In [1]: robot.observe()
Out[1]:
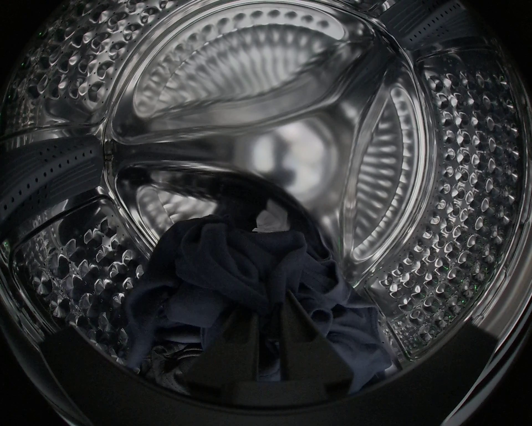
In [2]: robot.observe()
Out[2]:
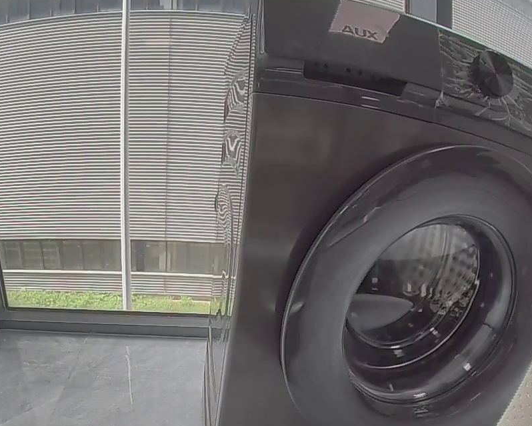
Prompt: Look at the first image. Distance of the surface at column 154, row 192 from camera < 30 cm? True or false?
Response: true

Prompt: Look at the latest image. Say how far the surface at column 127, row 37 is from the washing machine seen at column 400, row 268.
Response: around 101.5 cm

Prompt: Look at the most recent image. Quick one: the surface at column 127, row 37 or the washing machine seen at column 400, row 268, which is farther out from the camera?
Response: the surface at column 127, row 37

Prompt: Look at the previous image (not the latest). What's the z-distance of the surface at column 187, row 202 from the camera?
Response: around 16.9 cm

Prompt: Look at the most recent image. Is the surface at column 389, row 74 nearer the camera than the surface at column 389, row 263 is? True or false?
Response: true

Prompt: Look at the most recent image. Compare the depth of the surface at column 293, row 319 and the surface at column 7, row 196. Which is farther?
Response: the surface at column 7, row 196

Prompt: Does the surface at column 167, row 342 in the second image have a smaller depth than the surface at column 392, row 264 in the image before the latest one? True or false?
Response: false

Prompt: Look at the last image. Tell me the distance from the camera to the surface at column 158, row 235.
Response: around 115.9 cm

